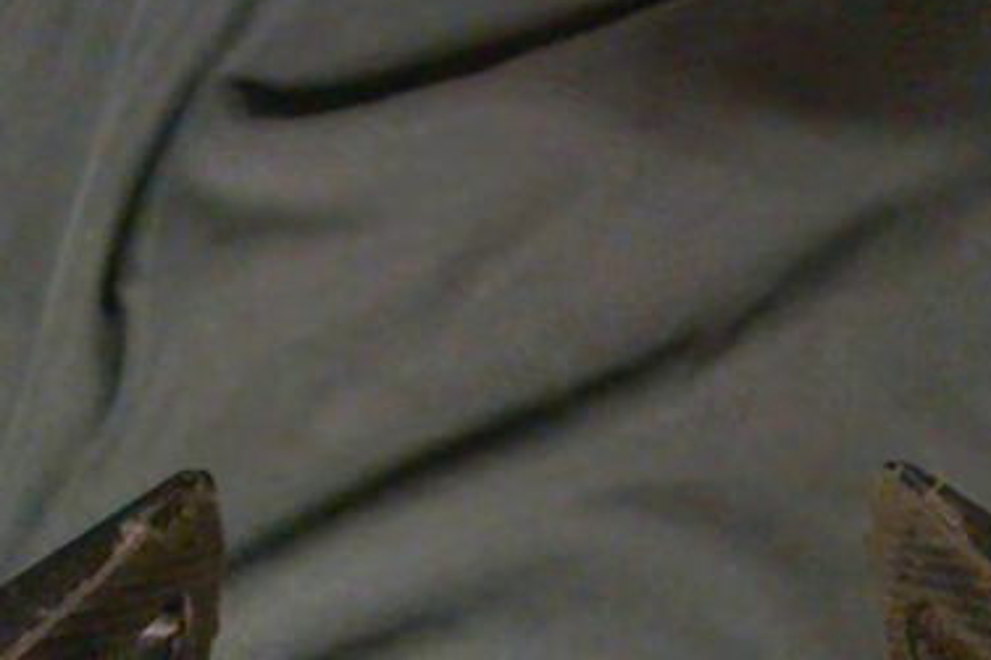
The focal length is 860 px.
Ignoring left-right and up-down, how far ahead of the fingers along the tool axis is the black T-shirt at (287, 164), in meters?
0.156 meters.
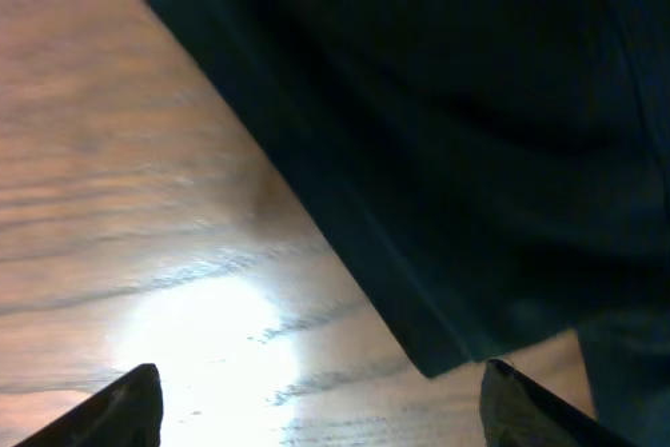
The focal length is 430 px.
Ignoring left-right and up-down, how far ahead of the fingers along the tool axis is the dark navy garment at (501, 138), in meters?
0.056 meters.
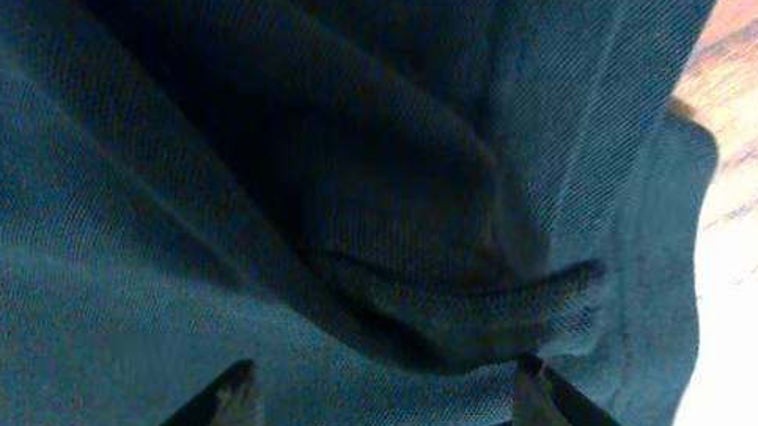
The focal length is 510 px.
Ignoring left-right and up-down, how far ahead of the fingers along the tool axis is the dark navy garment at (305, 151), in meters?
0.026 meters.
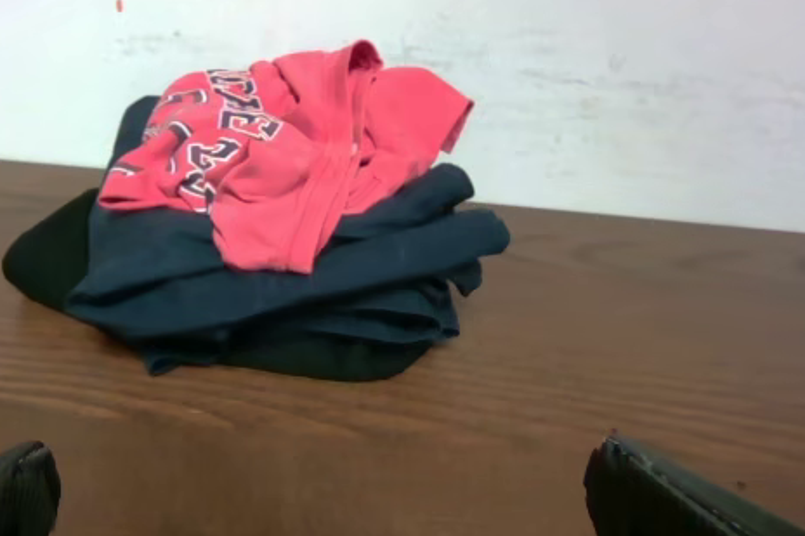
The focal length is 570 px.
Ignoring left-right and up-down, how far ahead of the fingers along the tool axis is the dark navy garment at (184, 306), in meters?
0.211 meters.
